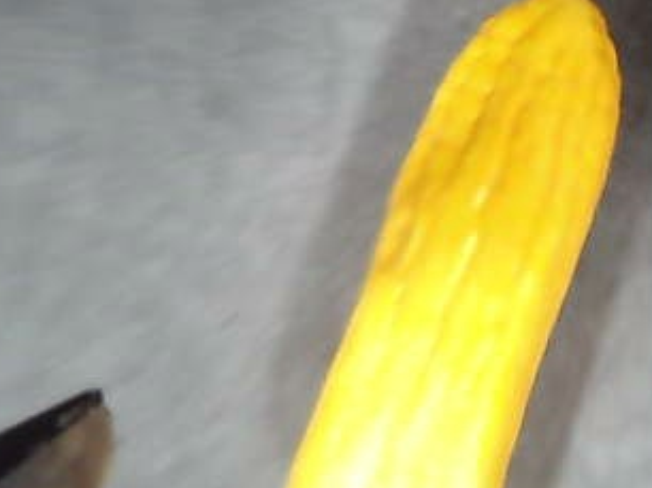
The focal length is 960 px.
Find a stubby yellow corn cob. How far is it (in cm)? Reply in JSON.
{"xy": [403, 459], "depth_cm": 16.9}
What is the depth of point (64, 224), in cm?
22.3
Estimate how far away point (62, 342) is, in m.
0.23
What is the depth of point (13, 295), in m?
0.23
